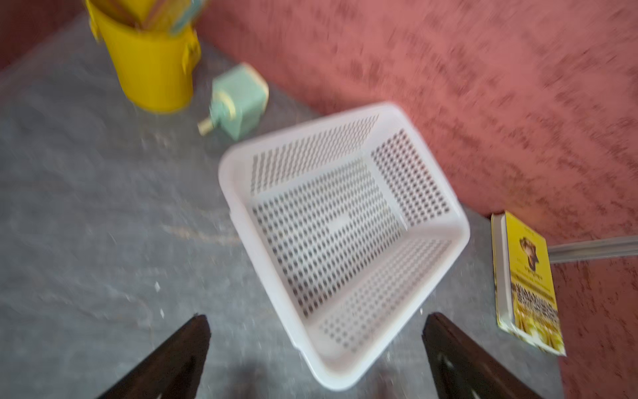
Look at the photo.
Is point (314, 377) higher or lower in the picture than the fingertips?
lower
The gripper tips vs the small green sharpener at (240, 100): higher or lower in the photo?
lower
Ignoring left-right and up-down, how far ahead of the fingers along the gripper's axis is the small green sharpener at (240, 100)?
26.8 centimeters
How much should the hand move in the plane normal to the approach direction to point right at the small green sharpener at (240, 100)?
left by 10.5 centimeters / up by 6.1 centimeters
